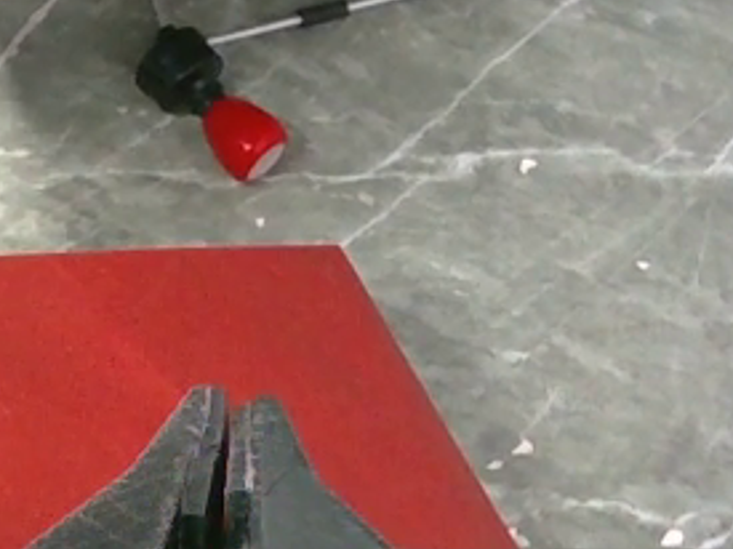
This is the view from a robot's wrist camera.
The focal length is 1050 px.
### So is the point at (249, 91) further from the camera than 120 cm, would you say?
No.

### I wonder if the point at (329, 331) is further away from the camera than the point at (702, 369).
No.

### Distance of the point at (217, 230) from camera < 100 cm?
Yes.

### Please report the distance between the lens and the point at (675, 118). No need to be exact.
Around 57 cm.

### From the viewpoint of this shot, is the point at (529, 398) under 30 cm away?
No.

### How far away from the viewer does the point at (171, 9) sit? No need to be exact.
Around 55 cm.

